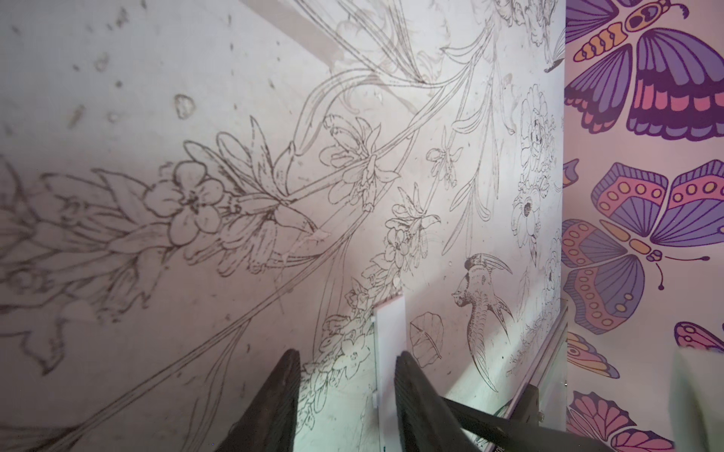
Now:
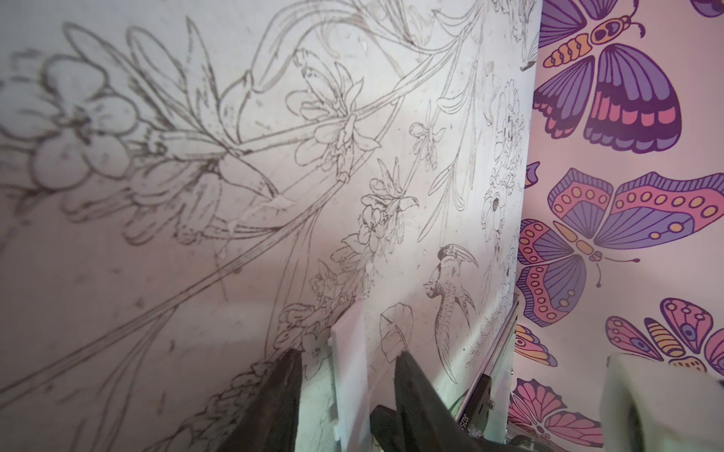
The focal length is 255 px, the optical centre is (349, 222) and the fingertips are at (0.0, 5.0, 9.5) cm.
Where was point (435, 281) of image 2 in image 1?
[464, 291]
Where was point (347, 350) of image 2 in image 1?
[380, 354]
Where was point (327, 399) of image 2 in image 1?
[365, 398]
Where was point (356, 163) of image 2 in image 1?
[379, 194]
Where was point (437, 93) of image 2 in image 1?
[452, 118]
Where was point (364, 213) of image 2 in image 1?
[388, 235]
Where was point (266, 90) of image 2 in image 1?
[304, 152]
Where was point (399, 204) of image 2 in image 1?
[420, 223]
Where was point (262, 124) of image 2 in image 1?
[303, 178]
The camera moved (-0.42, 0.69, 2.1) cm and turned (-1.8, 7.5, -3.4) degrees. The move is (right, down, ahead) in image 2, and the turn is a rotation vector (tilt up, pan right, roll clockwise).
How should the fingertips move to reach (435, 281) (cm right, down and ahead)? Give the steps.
In image 1: (464, 291)
Lens distortion: small
Without the rotation = (464, 291) rotated by (1.8, -7.5, 3.4) degrees = (421, 285)
Disparity in x = 421 - 435 = -14 px
Pixels from centre = 421 - 349 = 72 px
Depth = (focal length × move right - pixels from centre × move ahead) / disparity = (255 × (-0.42) - 72 × 2.1) / (-14) = (-107.1 - 151.2) / (-14) = -258.3 / (-14) = 18.4 cm
Right of the camera ≈ 6.2 cm
Down from the camera ≈ 4.1 cm
From the fingertips = (right, down, depth) - fingertips = (6.2, 4.1, 18.4) - (0.0, 5.0, 9.5) = (6.2, -0.9, 8.9) cm
Would the fingertips close on that exact spot? no
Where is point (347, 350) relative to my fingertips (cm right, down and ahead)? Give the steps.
In image 1: (380, 354)
Lens distortion: small
Without the rotation = (380, 354) rotated by (1.8, -7.5, 3.4) degrees = (339, 344)
Disparity in x = 339 - 347 = -8 px, too small to triangulate
Depth by eye ≈ 11.8 cm
Right of the camera ≈ -0.1 cm
Down from the camera ≈ 5.6 cm
From the fingertips = (right, down, depth) - fingertips = (-0.1, 5.6, 11.8) - (0.0, 5.0, 9.5) = (-0.1, 0.6, 2.3) cm
Would the fingertips close on that exact spot? no
